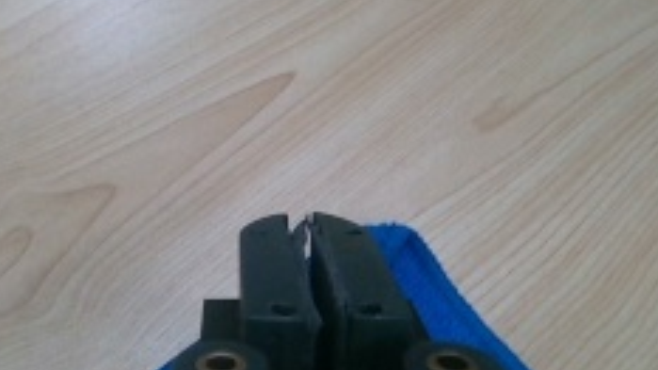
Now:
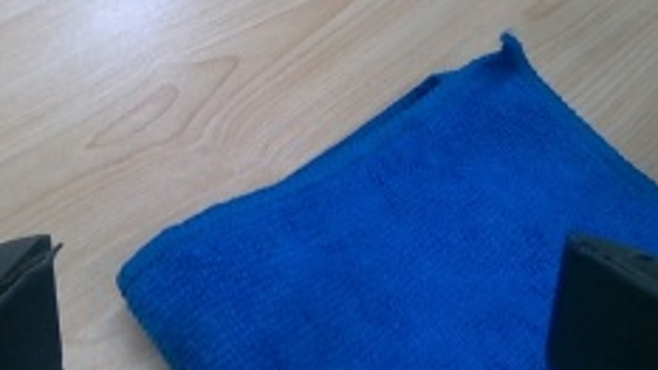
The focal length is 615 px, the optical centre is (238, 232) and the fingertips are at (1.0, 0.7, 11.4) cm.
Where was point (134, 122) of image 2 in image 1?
out of view
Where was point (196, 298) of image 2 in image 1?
out of view
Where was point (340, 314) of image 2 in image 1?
out of view
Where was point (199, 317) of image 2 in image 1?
out of view
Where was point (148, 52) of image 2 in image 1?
[2, 176]
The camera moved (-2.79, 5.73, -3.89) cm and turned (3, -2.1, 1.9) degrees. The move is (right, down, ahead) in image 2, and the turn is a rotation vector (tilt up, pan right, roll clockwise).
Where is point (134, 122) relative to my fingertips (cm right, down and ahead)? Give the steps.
Same point in image 1: out of view, so can't triangulate
Depth by eye: about 19.1 cm
Right of the camera = (x - centre x) * depth / focal length = (134 - 238) * 19.1 / 615 = -3.2 cm
Down from the camera = (y - centre y) * depth / focal length = (122 - 232) * 19.1 / 615 = -3.4 cm
Offset = (right, down, depth) - fingertips = (-3.2, -3.4, 19.1) - (1.0, 0.7, 11.4) = (-4.2, -4.1, 7.7) cm
If I closed now, would that point be between the fingertips? no
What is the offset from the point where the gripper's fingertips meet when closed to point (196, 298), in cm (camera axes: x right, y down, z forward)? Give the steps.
Same point in image 1: out of view, so can't triangulate
Depth by eye: about 14.4 cm
Right of the camera = (x - centre x) * depth / focal length = (196 - 238) * 14.4 / 615 = -1.0 cm
Down from the camera = (y - centre y) * depth / focal length = (298 - 232) * 14.4 / 615 = 1.5 cm
Offset = (right, down, depth) - fingertips = (-1.0, 1.5, 14.4) - (1.0, 0.7, 11.4) = (-2.0, 0.8, 3.0) cm
If I closed now, would that point be between the fingertips? no
